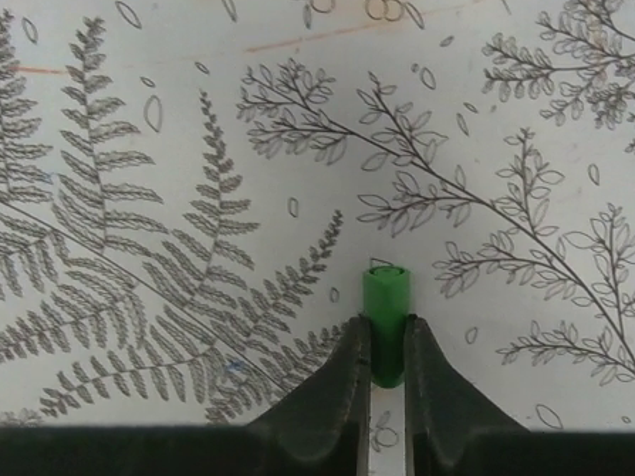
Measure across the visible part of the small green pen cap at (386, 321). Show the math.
Actual size ~ 3.4 cm
Edges: (386, 266), (386, 387)
Size in the image = 387 - 266 = 121 px
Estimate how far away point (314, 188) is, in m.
0.142
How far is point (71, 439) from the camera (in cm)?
3.4
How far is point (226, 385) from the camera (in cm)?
15.5
